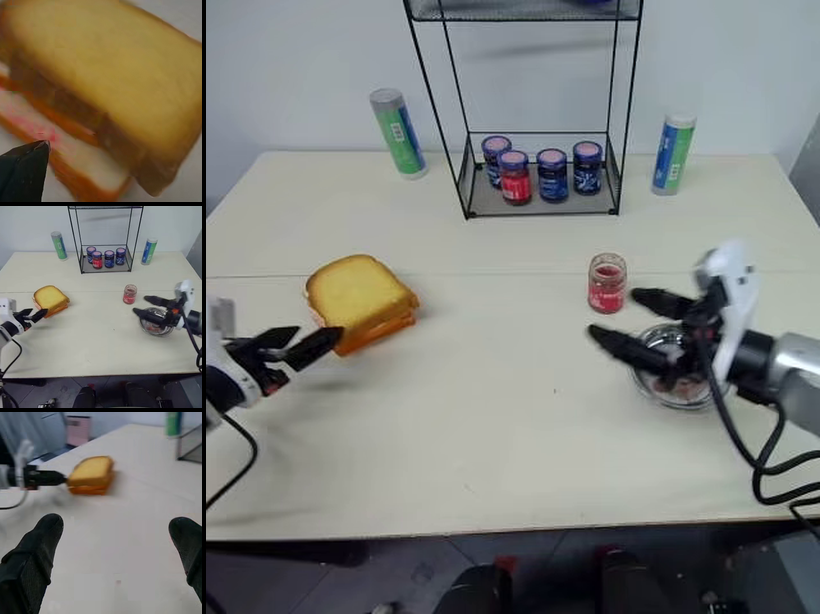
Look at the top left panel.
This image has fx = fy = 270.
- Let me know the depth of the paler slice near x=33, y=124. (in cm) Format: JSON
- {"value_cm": 15.1}
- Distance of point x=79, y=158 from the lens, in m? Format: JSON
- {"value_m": 0.140}
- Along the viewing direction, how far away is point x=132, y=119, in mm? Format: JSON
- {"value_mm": 126}
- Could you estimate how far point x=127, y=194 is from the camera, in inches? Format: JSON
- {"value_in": 5.8}
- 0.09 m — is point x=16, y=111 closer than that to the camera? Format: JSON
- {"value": false}
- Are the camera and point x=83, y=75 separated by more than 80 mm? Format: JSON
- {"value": true}
